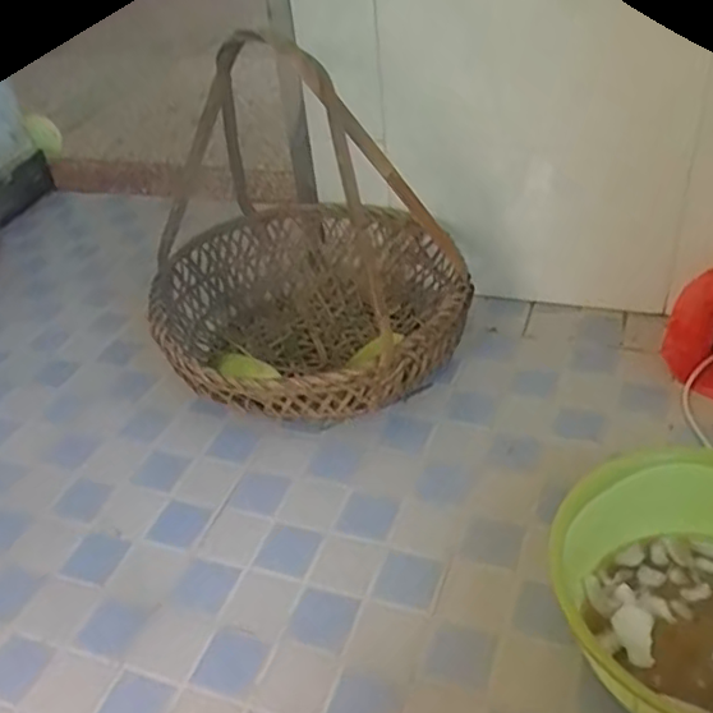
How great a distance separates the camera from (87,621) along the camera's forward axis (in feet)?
2.69

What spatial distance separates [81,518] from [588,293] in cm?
84.7

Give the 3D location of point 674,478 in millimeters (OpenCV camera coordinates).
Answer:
(339, 130, 800)

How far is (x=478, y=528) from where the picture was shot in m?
0.86

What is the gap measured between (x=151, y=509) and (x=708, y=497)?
2.234ft

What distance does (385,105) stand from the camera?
1.19m

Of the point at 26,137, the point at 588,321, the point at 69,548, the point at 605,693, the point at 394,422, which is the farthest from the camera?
the point at 26,137

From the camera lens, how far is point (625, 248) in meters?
1.18

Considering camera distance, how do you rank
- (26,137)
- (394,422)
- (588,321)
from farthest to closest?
1. (26,137)
2. (588,321)
3. (394,422)

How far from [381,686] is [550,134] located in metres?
0.99

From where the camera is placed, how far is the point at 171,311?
1148 millimetres

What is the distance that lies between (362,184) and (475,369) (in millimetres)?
343

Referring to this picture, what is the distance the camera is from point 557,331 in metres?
1.18

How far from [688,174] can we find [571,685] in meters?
0.72

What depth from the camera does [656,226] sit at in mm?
1129

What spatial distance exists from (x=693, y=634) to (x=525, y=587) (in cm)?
16.5

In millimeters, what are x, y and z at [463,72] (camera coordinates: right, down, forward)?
(180, -480, 1263)

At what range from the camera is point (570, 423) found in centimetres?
100.6

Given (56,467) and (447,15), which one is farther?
(447,15)

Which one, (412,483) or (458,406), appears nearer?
(412,483)

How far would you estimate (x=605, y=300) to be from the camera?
1.21 m

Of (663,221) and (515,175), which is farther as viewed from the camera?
(515,175)

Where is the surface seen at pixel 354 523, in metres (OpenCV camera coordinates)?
(-0.002, 0.199, 0.895)
